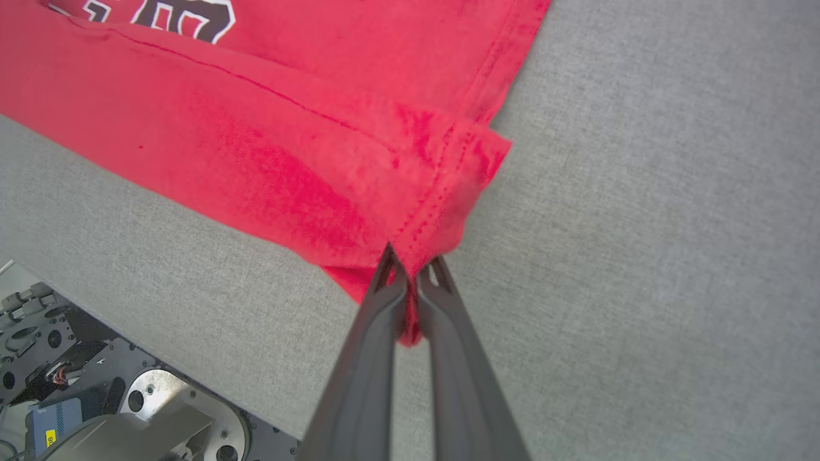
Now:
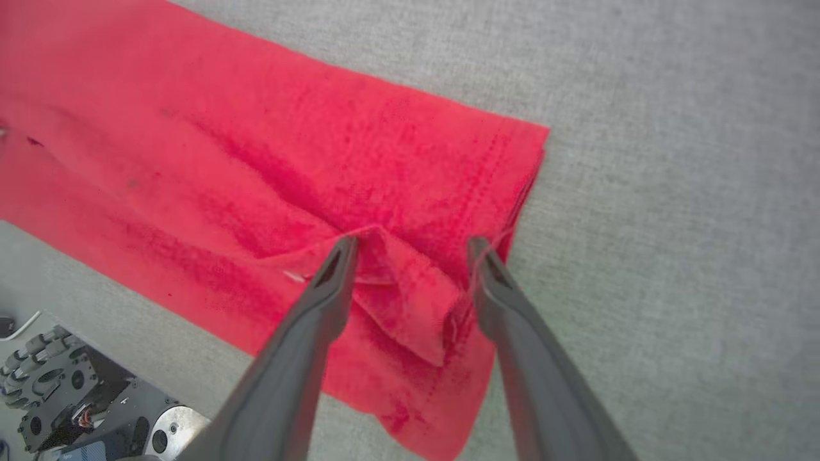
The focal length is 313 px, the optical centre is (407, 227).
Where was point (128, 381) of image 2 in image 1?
[105, 343]
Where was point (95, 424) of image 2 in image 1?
[69, 381]
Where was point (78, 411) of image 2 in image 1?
[53, 368]
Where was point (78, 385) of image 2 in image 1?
[55, 344]
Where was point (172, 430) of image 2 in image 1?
[148, 391]
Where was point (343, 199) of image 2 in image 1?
[342, 217]
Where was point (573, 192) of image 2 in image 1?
[525, 232]
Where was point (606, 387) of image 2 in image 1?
[531, 381]
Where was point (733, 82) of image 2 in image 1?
[659, 159]
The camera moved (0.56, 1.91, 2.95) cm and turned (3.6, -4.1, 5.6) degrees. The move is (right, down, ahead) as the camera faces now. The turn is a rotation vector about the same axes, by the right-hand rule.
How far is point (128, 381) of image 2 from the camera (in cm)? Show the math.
In image 1: (105, 343)
Lens distortion: too large to triangulate
Estimated depth: about 41.0 cm
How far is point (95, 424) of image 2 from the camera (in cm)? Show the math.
In image 1: (69, 381)
Lens distortion: too large to triangulate
Estimated depth: about 41.0 cm
